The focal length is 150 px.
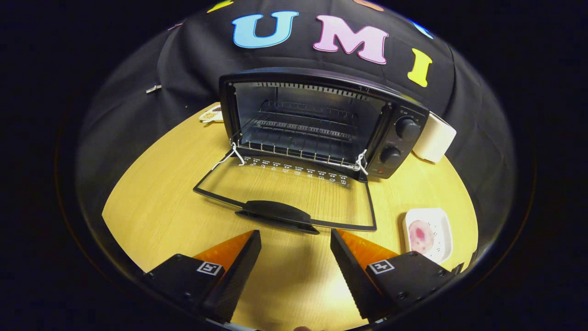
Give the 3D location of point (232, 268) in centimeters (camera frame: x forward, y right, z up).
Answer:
(7.2, -4.3, -7.2)

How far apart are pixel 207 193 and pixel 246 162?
0.380 ft

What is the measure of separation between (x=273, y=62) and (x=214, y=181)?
2.123 feet

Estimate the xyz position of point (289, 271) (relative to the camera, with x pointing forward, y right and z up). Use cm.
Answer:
(15.6, -1.1, -14.9)

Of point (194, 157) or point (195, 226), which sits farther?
point (194, 157)

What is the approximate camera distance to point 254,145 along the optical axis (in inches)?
10.84

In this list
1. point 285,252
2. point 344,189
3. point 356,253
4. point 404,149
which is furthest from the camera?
point 344,189

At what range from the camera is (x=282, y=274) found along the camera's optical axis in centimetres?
15.1

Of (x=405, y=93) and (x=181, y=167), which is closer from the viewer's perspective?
(x=181, y=167)

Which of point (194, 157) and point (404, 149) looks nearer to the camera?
point (404, 149)

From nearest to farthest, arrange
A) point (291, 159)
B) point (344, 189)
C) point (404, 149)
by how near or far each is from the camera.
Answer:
point (404, 149) → point (344, 189) → point (291, 159)

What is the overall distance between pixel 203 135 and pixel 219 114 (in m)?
0.13

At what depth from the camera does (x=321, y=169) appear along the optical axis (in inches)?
11.99

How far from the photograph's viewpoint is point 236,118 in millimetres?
236

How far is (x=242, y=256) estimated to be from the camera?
0.09 m

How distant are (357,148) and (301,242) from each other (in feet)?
0.70

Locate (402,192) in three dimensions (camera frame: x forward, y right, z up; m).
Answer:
(0.269, 0.230, -0.053)

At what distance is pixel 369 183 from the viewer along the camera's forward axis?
0.28 m

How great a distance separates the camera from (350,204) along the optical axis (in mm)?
244

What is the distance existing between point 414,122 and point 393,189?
17.2cm

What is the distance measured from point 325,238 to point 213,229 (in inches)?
6.67

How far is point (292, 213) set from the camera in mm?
181

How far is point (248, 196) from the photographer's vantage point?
0.789 feet
